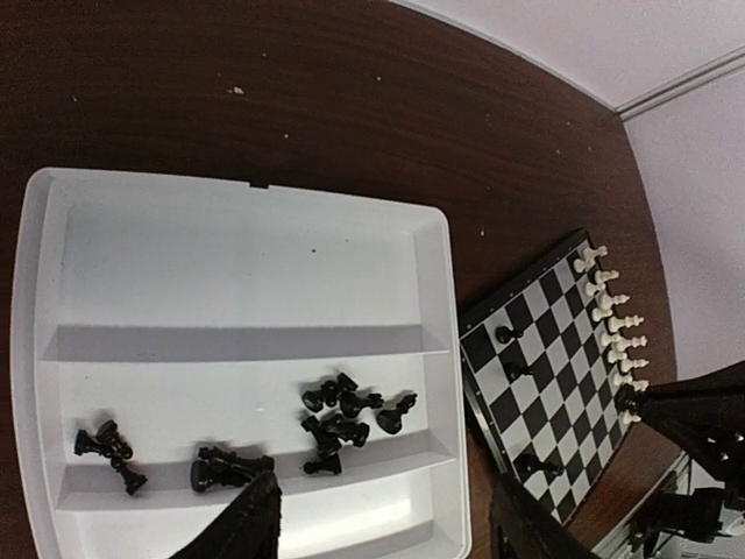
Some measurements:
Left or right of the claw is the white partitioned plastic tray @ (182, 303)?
Left, judging by the image.
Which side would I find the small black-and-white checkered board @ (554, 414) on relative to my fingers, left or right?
From what I can see, right.
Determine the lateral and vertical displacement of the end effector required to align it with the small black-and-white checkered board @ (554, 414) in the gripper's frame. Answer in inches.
Move the gripper 6.7 in right and 6.7 in down.
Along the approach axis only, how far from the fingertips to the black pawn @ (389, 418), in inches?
That'd be 5.6 in.
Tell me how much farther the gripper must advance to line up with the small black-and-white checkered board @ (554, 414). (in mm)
Looks like 215 mm.
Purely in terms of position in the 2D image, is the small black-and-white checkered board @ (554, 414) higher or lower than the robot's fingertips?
In the 2D image, the small black-and-white checkered board @ (554, 414) appears higher than the robot's fingertips.
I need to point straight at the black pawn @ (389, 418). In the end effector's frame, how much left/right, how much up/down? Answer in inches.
The alignment correction needed for the black pawn @ (389, 418) in the gripper's own frame is 0.1 in right and 4.0 in down.
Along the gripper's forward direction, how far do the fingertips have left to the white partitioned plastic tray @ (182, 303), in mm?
It's 135 mm.
